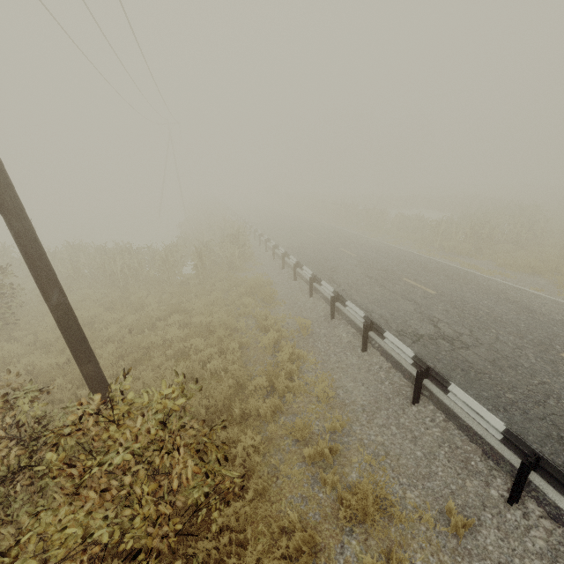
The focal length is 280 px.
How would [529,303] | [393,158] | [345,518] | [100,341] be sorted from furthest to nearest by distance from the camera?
[393,158] → [529,303] → [100,341] → [345,518]

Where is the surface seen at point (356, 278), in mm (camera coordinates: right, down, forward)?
(3330, -177, 12609)

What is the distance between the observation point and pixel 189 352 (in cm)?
816

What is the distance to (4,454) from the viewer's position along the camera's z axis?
11.0ft

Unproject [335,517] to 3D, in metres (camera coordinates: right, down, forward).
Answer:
(0.78, 3.43, 4.11)

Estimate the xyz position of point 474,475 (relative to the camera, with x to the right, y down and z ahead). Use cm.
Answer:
(311, 312, 455)

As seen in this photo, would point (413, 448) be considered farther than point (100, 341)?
No

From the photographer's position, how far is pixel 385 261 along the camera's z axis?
1467cm

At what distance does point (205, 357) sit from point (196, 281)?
625cm

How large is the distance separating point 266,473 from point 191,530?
1.39 m

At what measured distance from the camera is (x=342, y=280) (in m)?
12.5

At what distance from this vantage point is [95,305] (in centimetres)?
1125

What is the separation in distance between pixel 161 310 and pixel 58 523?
8.59m

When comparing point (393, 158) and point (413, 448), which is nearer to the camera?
point (413, 448)

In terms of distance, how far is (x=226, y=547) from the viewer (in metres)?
3.73

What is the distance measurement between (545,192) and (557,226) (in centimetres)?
3219

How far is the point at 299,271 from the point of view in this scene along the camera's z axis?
14133 millimetres

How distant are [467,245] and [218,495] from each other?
55.4ft

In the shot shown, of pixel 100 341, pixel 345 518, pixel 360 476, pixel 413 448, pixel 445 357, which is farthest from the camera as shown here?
pixel 100 341

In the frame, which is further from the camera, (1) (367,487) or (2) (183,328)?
(2) (183,328)
